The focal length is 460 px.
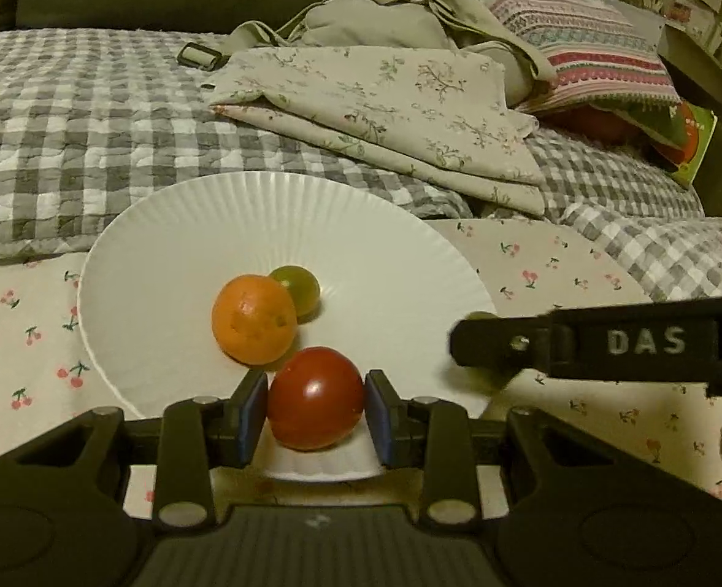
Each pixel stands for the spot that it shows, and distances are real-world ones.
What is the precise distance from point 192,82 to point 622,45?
0.57 metres

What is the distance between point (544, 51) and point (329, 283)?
451 mm

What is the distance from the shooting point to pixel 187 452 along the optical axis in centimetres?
8.0

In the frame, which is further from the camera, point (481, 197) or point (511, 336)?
point (481, 197)

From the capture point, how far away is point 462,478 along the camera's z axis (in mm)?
76

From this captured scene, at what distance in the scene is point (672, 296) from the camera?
318mm

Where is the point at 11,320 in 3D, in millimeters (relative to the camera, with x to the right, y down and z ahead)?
(-184, 17, 191)

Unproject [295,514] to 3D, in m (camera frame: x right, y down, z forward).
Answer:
(-0.009, 0.034, 0.064)

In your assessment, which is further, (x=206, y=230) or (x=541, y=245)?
(x=541, y=245)

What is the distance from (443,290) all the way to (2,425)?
0.24m

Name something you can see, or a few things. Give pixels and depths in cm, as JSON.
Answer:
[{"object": "red tomato", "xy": [315, 398], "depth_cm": 14.5}, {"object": "white plate", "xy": [176, 290], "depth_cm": 22.5}, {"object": "small green fruit", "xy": [297, 285], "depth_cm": 23.5}]

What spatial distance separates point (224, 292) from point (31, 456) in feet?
0.47

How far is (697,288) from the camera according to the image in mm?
311

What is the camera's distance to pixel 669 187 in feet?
1.93

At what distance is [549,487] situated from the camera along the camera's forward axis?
0.07 m

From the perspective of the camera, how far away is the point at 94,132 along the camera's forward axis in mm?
256

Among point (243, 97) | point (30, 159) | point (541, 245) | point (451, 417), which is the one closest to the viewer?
point (451, 417)

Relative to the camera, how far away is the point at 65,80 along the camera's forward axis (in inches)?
11.62
